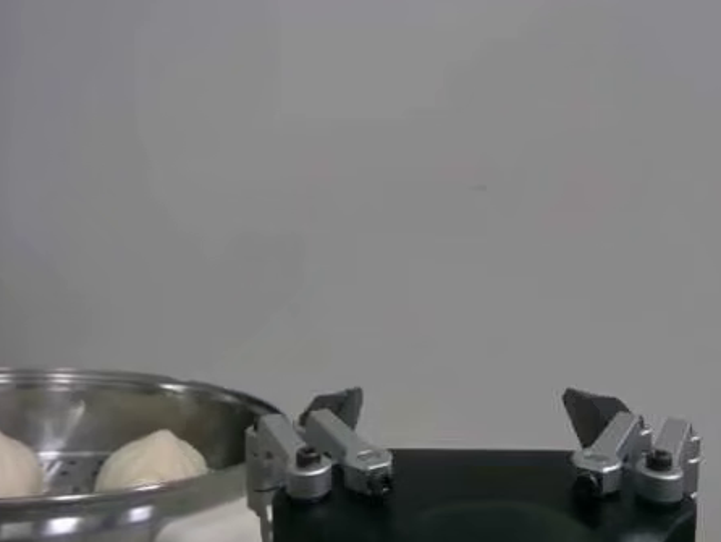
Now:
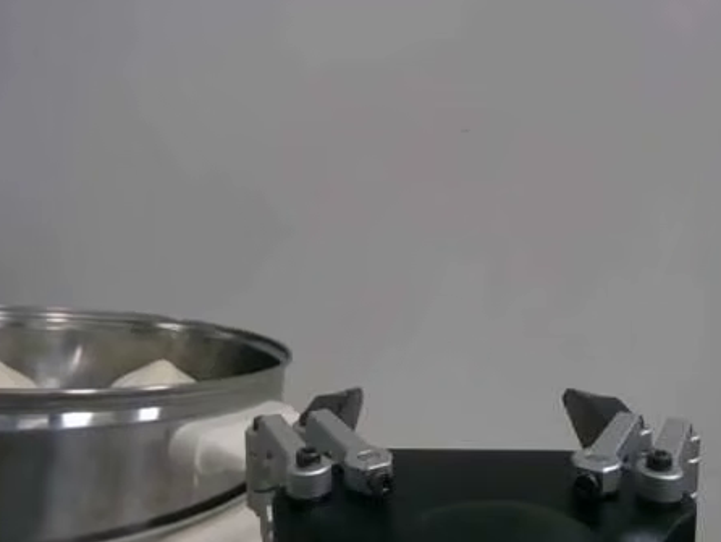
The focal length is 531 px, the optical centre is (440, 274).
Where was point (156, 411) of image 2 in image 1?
[145, 511]
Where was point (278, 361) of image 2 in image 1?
hidden
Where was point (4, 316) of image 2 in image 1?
[12, 378]
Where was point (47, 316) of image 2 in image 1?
[55, 377]
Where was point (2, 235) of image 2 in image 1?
[25, 275]
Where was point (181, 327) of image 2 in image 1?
[185, 388]
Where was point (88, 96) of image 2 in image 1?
[111, 143]
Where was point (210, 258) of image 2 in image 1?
[222, 305]
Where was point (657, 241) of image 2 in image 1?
[668, 306]
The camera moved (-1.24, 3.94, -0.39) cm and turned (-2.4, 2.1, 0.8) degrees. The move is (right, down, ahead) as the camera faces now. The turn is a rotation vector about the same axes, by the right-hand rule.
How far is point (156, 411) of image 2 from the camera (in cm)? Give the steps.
Match in image 1: (145, 511)
Lens distortion: small
Without the rotation = (145, 511) rotated by (2.4, -2.1, -0.8) degrees = (128, 494)
Parallax in y = 494 − 411 = 83 px
Pixels from centre = 494 − 274 = 220 px
Depth = (focal length × move down − pixels from centre × move ahead) / parallax = (531 × 3.94 − 220 × (-0.39)) / 83 = (2092.14 − (-85.8)) / 83 = 2177.94 / 83 = 26.2 cm
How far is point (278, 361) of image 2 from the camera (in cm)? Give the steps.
Match in image 1: hidden, so can't triangulate
Estimated depth ≈ 39.4 cm
